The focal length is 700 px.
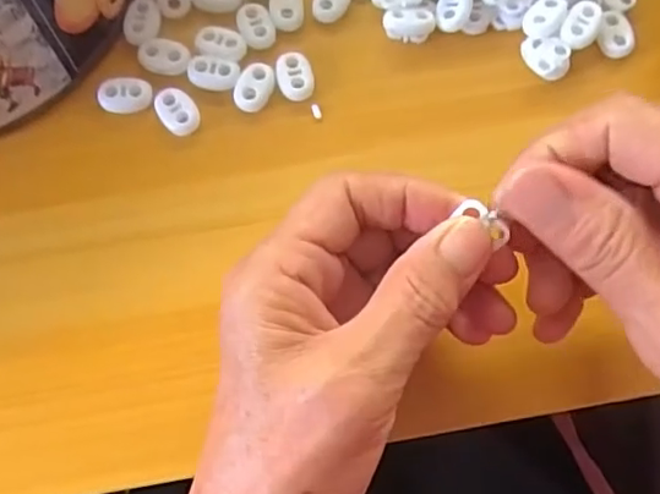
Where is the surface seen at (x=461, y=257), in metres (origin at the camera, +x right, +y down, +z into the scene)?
(0.039, 0.003, 0.210)

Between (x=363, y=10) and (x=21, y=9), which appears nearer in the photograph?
(x=21, y=9)

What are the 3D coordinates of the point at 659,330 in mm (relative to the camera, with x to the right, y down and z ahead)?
(87, 22, 184)

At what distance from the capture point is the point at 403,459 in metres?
0.411

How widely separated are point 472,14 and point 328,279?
15.6 cm

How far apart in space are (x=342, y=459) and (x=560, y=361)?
0.109 meters

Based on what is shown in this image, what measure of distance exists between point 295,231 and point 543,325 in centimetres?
9.3

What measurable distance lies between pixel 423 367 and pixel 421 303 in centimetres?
7.3

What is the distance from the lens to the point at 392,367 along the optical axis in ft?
0.624

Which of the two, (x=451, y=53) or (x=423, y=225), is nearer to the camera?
(x=423, y=225)

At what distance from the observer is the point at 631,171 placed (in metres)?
0.193

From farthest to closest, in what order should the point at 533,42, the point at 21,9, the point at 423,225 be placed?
the point at 533,42 → the point at 21,9 → the point at 423,225

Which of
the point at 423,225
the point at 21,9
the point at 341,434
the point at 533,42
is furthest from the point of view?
the point at 533,42

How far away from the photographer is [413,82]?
30.2 cm

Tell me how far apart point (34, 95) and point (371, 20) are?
0.149 metres

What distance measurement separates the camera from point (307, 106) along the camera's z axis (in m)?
0.298

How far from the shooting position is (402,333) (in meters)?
0.194

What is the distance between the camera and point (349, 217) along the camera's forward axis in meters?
0.217

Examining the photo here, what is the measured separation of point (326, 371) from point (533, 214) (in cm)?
7.3

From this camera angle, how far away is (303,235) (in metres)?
0.211

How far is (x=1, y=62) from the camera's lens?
265 mm

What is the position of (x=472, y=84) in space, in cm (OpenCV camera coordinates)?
(6.1, -7.0, 30.0)

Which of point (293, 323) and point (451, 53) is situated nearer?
point (293, 323)
